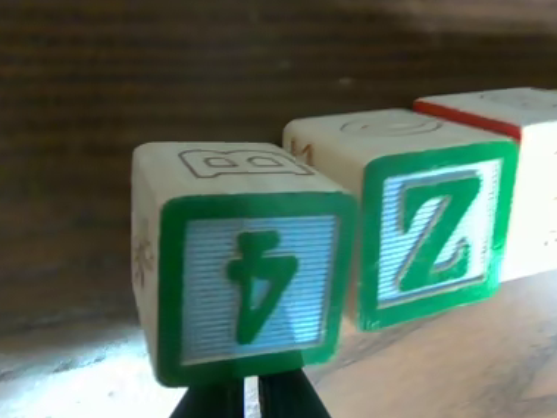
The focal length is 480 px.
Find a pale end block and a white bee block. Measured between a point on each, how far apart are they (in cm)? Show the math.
Pale end block: pixel (426, 169), depth ≈ 7.3 cm
White bee block: pixel (243, 222), depth ≈ 6.3 cm
Difference in the image plane ≈ 2.9 cm
Depth difference = 7.3 - 6.3 = 1.0 cm
Straight-line distance = sqrt(difference in the image plane^2 + depth difference^2) = sqrt(2.9^2 + 1.0^2) = 3.1 cm
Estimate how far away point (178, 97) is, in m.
0.087
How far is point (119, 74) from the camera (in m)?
0.082
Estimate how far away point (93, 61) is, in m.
0.080
